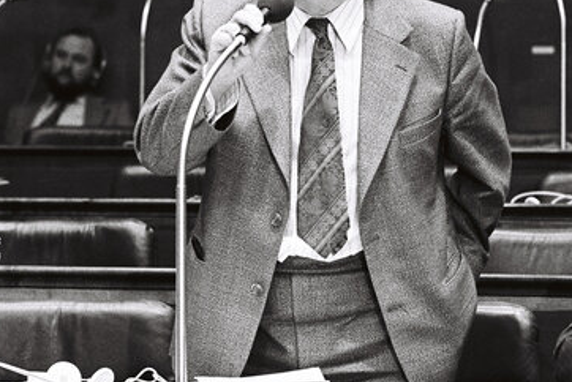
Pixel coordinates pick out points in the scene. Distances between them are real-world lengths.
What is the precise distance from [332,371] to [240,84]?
0.54 meters

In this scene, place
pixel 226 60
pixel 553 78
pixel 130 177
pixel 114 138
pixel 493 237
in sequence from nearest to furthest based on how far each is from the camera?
pixel 226 60, pixel 493 237, pixel 130 177, pixel 114 138, pixel 553 78

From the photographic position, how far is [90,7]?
17.4 meters

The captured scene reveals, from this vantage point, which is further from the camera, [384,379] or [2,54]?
[2,54]

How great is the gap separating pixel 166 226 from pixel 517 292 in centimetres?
234

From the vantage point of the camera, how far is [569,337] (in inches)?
228

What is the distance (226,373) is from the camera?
20.2 ft

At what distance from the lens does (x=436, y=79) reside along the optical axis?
254 inches

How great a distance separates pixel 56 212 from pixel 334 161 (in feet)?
11.9

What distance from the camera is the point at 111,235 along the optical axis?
29.1 ft

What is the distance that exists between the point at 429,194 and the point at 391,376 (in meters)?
0.35

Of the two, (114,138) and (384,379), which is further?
(114,138)

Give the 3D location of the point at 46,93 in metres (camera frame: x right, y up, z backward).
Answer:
(-1.12, 0.46, -17.05)

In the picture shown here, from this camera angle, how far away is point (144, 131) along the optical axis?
6.09m

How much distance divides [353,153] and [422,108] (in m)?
0.19

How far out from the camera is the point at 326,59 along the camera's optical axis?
6.39m

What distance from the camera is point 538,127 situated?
55.3 feet

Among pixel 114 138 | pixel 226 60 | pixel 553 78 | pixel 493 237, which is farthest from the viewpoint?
pixel 553 78

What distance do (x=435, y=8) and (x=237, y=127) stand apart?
0.50 meters

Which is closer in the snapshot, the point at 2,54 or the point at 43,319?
the point at 43,319

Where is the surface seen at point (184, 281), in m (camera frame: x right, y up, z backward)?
(-0.16, -0.14, -5.79)

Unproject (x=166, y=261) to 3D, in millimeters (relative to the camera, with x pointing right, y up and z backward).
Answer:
(-315, -186, -9602)

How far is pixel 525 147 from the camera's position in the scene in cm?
1296
